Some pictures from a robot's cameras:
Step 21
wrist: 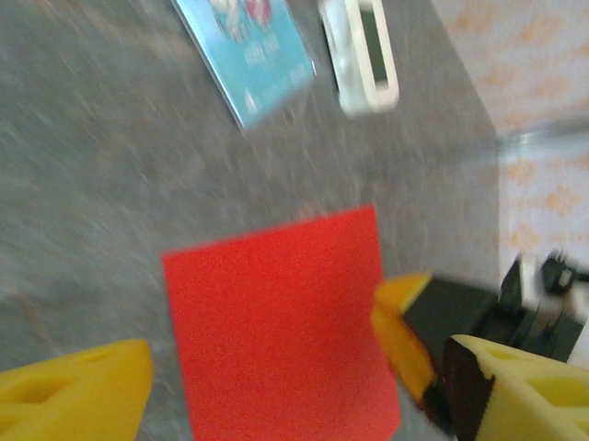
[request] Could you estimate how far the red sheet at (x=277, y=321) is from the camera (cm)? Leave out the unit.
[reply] 20.7
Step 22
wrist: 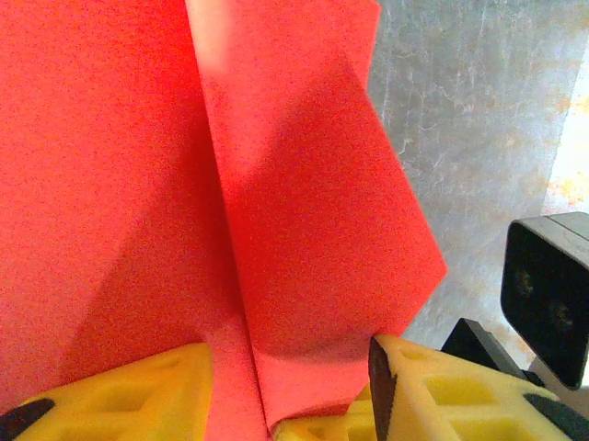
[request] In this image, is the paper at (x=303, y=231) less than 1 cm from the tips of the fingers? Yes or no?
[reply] no
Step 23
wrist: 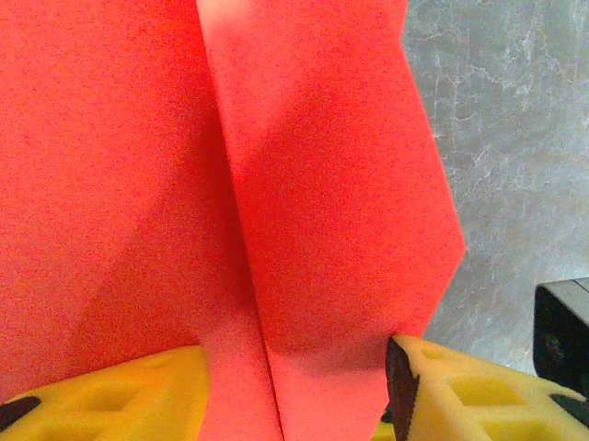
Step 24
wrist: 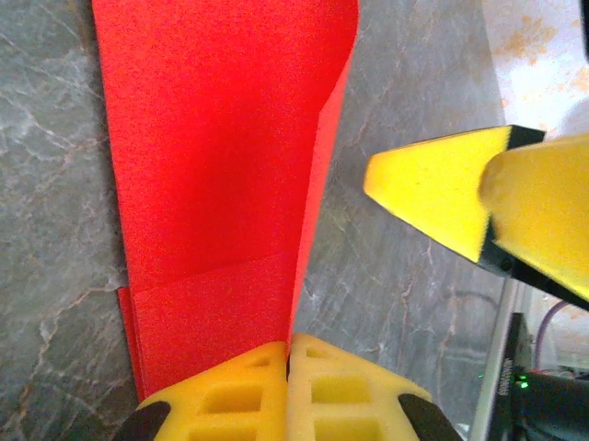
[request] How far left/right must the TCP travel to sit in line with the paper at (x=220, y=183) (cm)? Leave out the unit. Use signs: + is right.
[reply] -2.1
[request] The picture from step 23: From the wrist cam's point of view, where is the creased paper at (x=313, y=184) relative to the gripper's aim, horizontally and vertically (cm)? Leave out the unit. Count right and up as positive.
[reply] [0.4, 4.4]
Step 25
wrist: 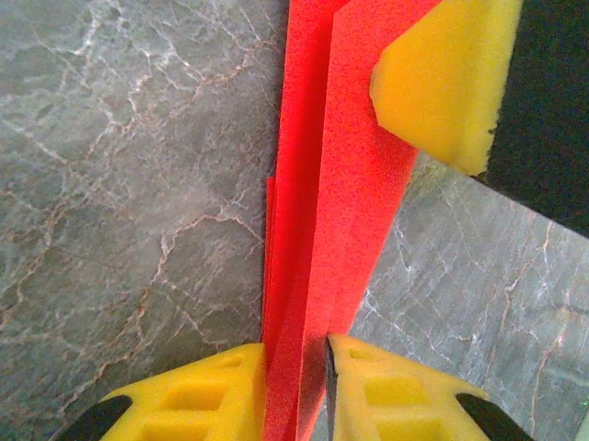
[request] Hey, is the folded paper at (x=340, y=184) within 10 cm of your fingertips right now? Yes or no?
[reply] yes
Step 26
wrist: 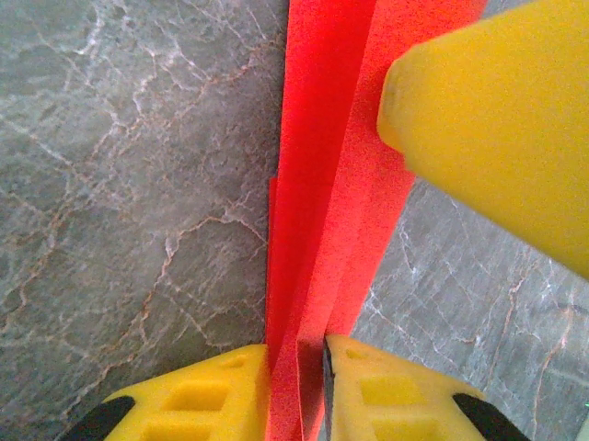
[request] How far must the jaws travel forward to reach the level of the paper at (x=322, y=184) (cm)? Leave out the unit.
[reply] 1.7
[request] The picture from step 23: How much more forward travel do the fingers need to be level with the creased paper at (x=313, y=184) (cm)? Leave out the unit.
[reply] 0.7
